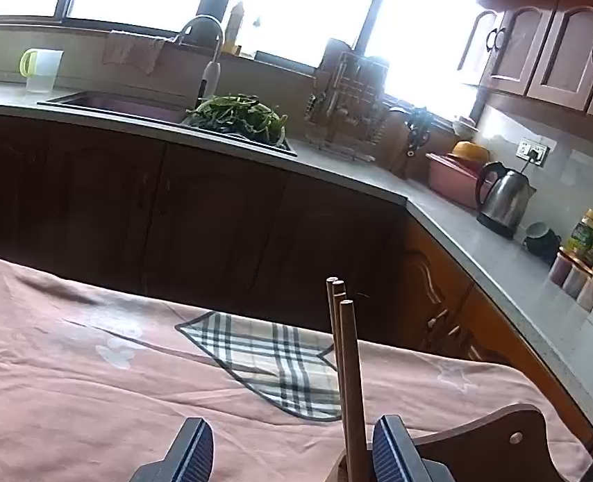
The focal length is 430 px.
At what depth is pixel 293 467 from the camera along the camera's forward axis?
30.4 cm

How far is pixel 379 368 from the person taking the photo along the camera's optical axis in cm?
47.2

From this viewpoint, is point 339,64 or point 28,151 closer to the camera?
point 28,151

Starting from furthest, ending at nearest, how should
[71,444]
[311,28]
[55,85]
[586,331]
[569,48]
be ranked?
[311,28], [55,85], [569,48], [586,331], [71,444]

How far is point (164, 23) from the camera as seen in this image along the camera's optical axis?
1.645 m

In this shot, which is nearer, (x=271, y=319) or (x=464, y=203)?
(x=271, y=319)

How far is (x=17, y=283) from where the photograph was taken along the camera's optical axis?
39.2 centimetres

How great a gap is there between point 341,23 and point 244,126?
81.7cm

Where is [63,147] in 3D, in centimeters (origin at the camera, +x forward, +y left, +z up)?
(107.6, 65.2, 29.0)

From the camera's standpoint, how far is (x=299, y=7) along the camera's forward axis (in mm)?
1688

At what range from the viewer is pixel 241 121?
4.384 ft

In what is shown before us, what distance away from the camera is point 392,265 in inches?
48.86

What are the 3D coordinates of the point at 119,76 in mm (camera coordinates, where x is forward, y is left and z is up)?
(1497, 674, 668)

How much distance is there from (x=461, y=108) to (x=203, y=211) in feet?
4.540

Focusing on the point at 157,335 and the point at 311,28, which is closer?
the point at 157,335

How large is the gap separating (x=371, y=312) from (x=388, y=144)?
68.4cm

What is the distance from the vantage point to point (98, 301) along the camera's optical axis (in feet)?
1.381

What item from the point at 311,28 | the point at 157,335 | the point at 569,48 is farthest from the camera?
the point at 311,28

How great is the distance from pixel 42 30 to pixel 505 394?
1.924 metres

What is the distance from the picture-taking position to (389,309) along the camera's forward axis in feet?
3.901

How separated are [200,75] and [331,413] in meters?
1.463

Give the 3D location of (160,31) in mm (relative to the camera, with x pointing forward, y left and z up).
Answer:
(1620, 564, 919)

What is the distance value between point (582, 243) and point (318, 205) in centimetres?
82.2
